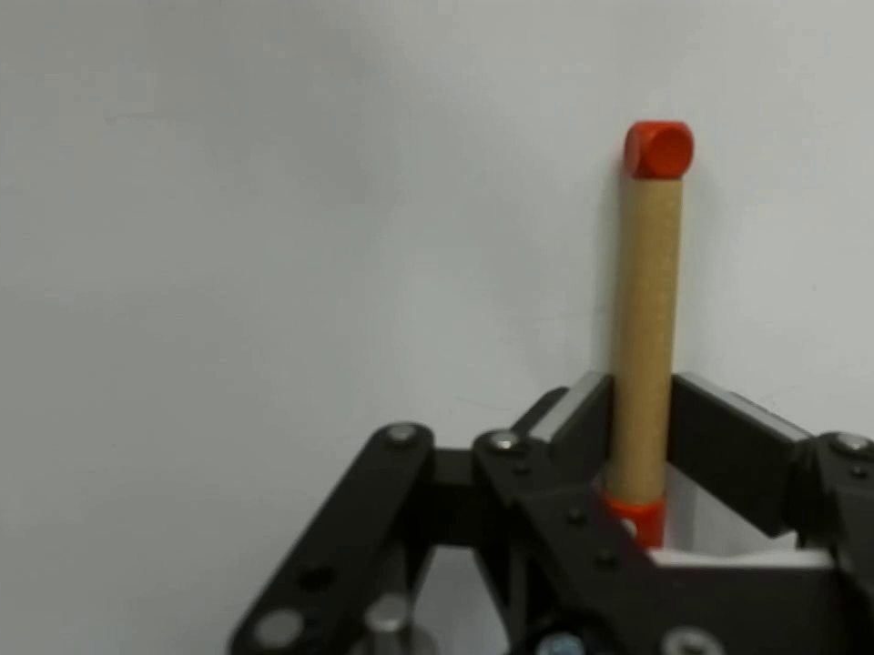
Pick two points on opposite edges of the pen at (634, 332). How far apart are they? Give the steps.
Actual span ≈ 1.3 cm
Endpoints: (613, 331), (673, 336)
Span in the image = √((673 - 613)² + (336 - 331)²) = 60 px
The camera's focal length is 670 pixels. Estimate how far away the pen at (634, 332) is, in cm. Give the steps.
Distance from the camera = focal length · actual span / span in the image = 670 · 1.3 / 60 = 14.5 cm
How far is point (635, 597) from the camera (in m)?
0.08
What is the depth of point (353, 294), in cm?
15.5
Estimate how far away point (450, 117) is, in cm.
14.3
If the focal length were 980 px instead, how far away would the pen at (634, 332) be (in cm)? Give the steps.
Distance from the camera = focal length · actual span / span in the image = 980 · 1.3 / 60 = 21.2 cm
